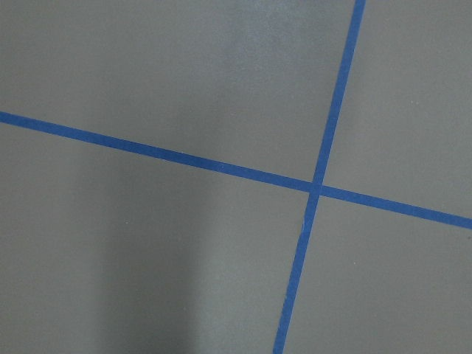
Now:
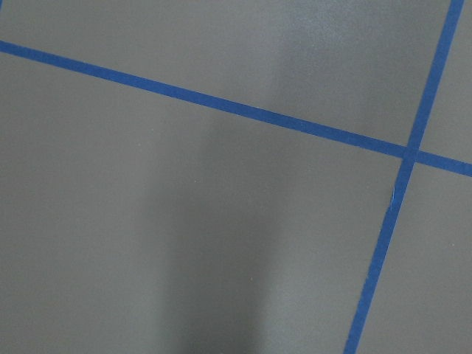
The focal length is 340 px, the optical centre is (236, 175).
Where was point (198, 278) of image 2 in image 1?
[134, 312]
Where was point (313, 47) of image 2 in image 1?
[228, 98]
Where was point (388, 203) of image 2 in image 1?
[299, 232]
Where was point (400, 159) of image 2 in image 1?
[307, 193]
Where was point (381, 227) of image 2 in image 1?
[295, 253]
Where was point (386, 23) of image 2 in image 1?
[289, 77]
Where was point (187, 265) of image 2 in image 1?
[123, 301]
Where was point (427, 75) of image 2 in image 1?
[325, 121]
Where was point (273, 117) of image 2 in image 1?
[197, 161]
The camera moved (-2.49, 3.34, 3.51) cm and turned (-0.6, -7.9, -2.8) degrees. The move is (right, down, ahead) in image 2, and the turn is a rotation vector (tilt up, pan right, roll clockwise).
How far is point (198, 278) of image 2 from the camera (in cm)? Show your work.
In image 1: (134, 312)
Lens distortion: small
With the camera's turn undone = (134, 312) rotated by (0.6, 7.9, 2.8) degrees = (177, 300)
Shift in y = 300 - 278 = 22 px
Pixels from centre = 300 - 175 = 125 px
Depth = (focal length · move down - pixels from centre · move ahead) / shift = (340 · 3.34 - 125 · 3.51) / 22 = (1135.6 - 438.75) / 22 = 696.85 / 22 = 31.7 cm
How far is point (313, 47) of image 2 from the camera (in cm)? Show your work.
In image 1: (228, 98)
Lens distortion: small
With the camera's turn undone = (228, 98) rotated by (0.6, 7.9, 2.8) degrees = (279, 95)
Shift in y = 95 - 47 = 48 px
Pixels from centre = 95 - 175 = -80 px
Depth = (focal length · move down - pixels from centre · move ahead) / shift = (340 · 3.34 - (-80) · 3.51) / 48 = (1135.6 - (-280.8)) / 48 = 1416.4 / 48 = 29.5 cm
